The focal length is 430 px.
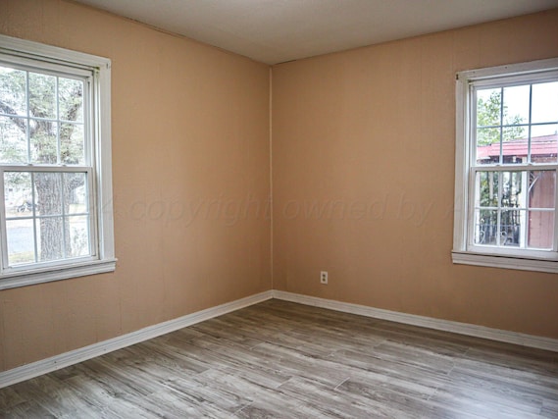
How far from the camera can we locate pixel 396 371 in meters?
3.08

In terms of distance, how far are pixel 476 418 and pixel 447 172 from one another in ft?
6.92

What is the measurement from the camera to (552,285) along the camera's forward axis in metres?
3.49

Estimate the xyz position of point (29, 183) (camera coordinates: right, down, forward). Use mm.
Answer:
(-1736, -185, 2968)

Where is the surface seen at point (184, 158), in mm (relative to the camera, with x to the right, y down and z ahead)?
(-875, -474, 4001)

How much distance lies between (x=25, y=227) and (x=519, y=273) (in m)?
3.80

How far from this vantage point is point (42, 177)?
304cm

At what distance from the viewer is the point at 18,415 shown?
2.45m

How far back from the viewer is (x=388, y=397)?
2694mm

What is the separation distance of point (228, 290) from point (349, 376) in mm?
1868

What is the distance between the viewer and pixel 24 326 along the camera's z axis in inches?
114

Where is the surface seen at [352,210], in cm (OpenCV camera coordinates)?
(75, 1, 445)

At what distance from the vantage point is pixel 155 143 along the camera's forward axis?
3.73m

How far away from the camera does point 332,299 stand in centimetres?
463

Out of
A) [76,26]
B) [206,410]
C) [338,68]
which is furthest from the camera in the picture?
[338,68]

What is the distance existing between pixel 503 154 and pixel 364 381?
2.22 metres

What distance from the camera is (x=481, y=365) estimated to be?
3197mm

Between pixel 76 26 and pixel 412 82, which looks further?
pixel 412 82

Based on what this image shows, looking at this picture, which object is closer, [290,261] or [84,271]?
[84,271]

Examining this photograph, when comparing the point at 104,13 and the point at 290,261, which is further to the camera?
the point at 290,261

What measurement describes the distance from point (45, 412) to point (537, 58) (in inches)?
167

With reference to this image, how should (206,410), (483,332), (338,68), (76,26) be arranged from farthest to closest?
(338,68) > (483,332) > (76,26) > (206,410)

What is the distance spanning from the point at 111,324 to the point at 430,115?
3.28 m
